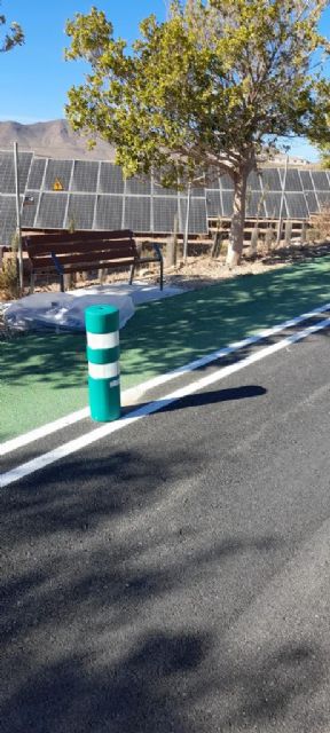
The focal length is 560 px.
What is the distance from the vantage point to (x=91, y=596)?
113 inches

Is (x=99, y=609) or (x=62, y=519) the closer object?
(x=99, y=609)

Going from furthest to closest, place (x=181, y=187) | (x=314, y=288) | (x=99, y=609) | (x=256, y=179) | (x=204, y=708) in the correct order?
(x=256, y=179), (x=181, y=187), (x=314, y=288), (x=99, y=609), (x=204, y=708)

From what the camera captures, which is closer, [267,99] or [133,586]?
[133,586]

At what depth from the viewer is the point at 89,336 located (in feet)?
15.5

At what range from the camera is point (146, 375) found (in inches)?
239

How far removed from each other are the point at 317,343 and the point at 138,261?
486cm

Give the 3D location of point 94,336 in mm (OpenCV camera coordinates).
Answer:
(-592, -255, 4688)

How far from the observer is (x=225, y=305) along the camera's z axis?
30.5 ft

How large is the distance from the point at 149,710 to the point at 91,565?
37.4 inches

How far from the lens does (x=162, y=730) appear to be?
86.7 inches

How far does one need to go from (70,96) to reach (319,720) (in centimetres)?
1198

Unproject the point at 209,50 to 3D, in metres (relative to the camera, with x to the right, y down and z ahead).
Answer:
(0.85, -6.06, 10.70)

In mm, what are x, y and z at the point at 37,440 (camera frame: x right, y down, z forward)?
(-1039, 601, 4535)

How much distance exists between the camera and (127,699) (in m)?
2.33

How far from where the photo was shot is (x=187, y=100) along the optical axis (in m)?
10.9

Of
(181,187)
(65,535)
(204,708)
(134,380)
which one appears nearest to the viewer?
(204,708)

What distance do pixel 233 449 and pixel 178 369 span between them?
77.3 inches

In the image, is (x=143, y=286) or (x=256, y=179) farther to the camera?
(x=256, y=179)

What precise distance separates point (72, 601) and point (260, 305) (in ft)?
23.2

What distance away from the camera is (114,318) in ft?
15.4

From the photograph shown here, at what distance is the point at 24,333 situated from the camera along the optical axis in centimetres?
759

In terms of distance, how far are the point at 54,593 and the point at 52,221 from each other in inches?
722
